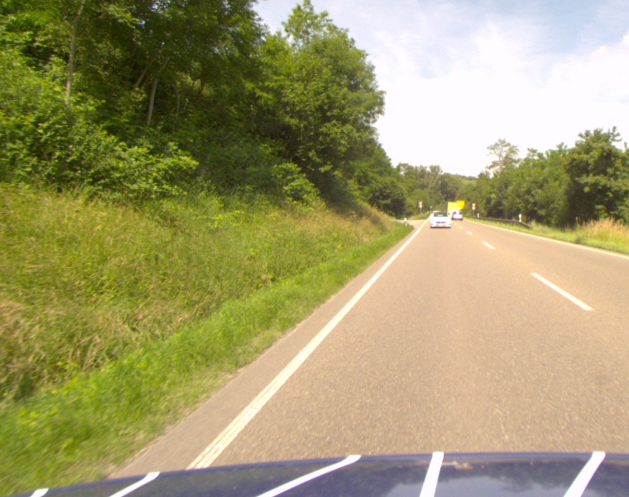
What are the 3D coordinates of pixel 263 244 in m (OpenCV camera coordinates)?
(-1.20, -0.14, 14.02)

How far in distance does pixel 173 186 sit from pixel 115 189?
6.36 feet

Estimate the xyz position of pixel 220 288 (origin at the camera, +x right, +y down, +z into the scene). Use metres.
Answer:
(-1.64, 0.75, 10.10)

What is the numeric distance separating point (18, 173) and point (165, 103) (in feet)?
34.2

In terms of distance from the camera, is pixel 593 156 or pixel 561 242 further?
pixel 593 156

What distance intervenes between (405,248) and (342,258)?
513 centimetres

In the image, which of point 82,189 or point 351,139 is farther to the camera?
point 351,139

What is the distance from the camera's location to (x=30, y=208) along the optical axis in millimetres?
7861

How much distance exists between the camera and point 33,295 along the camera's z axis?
23.0 feet

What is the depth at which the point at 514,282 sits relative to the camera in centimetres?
1007

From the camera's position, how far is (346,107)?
25670 mm

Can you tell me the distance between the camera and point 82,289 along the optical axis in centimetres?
810

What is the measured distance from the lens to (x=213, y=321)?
869 centimetres

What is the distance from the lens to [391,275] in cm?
1212

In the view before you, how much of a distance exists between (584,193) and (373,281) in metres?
25.6

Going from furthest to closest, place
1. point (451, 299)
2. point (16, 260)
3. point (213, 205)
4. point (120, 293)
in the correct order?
point (213, 205) → point (451, 299) → point (120, 293) → point (16, 260)

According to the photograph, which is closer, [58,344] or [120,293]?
[58,344]

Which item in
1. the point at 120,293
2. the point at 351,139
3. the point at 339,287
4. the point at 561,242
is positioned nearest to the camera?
the point at 120,293

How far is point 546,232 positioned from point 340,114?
14.1 m

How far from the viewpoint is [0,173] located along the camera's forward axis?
30.9 ft

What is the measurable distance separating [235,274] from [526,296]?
5.93 meters

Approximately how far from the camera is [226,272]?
10465 mm

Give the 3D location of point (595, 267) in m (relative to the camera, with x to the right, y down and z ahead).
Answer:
(7.93, 0.60, 12.02)
